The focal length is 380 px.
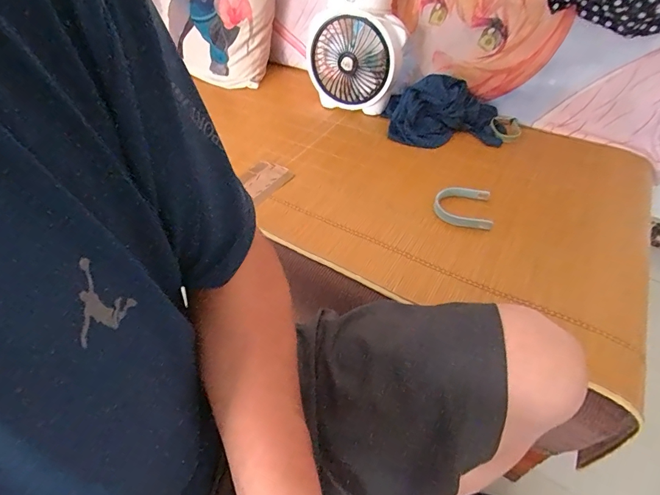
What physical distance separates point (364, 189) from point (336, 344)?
41.5 centimetres

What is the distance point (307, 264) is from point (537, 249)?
0.37 meters

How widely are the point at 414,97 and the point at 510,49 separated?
209mm

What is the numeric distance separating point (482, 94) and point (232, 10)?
64.8 cm

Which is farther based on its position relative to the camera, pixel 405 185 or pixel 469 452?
pixel 405 185

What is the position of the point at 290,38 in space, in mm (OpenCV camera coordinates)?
(-111, -587, 1062)

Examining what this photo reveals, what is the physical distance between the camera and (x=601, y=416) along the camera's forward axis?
0.44m

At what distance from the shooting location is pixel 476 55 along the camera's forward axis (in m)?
0.82

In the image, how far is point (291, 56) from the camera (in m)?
1.09

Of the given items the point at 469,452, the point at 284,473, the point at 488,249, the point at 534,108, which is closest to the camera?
the point at 284,473

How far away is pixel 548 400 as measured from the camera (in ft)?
1.08

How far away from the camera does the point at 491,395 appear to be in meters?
0.33

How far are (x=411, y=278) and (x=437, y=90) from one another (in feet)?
1.65

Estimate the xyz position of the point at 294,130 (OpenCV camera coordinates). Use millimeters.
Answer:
(-85, -280, 911)

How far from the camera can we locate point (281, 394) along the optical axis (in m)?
0.28

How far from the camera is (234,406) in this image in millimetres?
282

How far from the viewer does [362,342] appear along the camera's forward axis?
1.247 ft

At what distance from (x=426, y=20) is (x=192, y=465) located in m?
0.95

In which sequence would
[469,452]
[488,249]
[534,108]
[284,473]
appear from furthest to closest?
1. [534,108]
2. [488,249]
3. [469,452]
4. [284,473]

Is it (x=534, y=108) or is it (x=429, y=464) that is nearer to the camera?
(x=429, y=464)

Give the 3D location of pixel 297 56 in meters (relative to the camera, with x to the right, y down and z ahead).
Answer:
(-0.094, -0.544, 1.079)

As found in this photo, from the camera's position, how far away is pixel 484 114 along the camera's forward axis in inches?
33.74

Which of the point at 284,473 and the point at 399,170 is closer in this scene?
the point at 284,473
